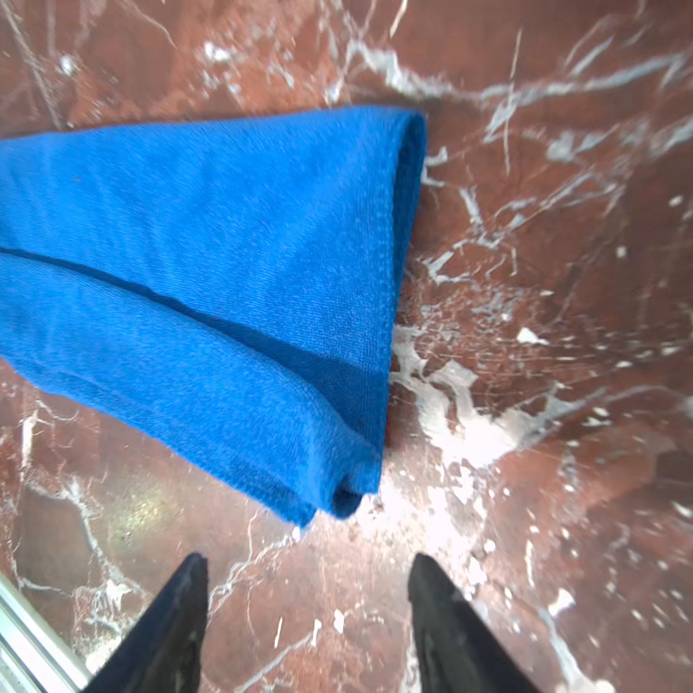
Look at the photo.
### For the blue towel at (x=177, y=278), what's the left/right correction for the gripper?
From here, 0.061 m to the left.

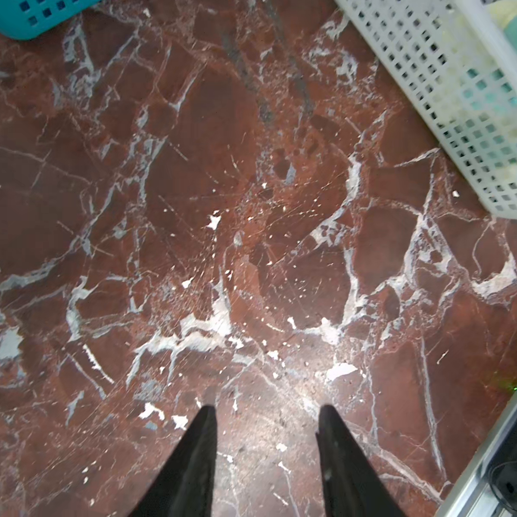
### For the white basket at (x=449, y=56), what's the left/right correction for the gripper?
From here, 0.141 m to the right.

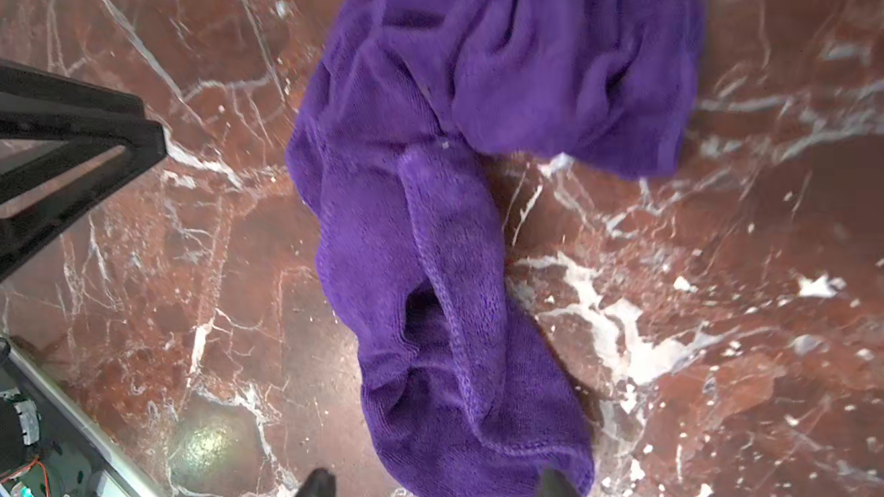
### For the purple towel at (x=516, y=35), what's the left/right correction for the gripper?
From here, 0.042 m to the right.

